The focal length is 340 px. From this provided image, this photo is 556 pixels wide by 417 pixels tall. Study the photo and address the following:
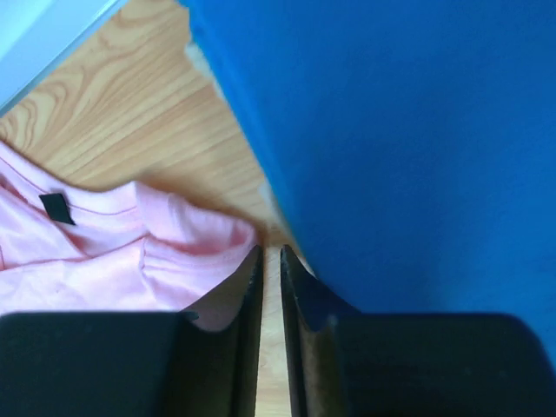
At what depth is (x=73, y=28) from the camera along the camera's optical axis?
0.159 m

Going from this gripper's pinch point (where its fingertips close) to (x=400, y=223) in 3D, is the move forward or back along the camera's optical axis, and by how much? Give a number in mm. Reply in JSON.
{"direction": "back", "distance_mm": 20}

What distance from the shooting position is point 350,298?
0.483 feet

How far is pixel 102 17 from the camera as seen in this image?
15.3cm

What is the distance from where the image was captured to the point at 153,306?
19.4 cm

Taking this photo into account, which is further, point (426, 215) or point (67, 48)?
point (67, 48)

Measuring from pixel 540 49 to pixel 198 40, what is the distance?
115 mm

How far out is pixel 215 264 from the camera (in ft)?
0.533

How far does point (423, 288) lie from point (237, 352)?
0.097 meters

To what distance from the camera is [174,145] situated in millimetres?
160

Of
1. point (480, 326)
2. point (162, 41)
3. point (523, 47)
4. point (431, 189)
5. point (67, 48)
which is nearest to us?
point (480, 326)

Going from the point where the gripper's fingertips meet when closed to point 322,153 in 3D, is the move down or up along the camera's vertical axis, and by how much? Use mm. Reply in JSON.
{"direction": "up", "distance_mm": 41}

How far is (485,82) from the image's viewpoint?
0.341 feet

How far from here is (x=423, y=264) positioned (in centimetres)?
13.1

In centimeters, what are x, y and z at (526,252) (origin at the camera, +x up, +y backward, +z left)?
(-1.6, -11.6, -8.8)

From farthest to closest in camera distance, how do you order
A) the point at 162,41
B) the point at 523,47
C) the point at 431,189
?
the point at 162,41, the point at 431,189, the point at 523,47

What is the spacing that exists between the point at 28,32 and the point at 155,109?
0.231 feet

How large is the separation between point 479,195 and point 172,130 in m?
0.130

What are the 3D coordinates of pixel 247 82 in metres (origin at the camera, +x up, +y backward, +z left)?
(0.048, -0.129, 0.010)

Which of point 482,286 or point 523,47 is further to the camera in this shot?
point 482,286

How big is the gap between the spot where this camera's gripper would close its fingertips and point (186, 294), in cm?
6.1

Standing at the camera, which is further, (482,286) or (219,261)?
(219,261)

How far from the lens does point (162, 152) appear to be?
164mm

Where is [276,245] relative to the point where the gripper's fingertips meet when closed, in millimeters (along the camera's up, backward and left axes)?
(3, -5, -2)

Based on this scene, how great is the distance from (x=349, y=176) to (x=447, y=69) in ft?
0.156

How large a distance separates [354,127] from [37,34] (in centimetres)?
15.8

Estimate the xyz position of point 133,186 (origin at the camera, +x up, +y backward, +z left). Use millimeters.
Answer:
(10, -170, 71)
